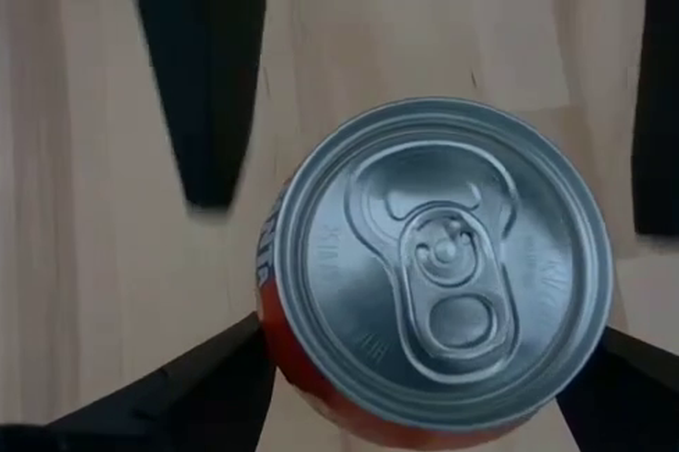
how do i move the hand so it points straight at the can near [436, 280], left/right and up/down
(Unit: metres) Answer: 0.002 metres to the right and 0.027 metres up
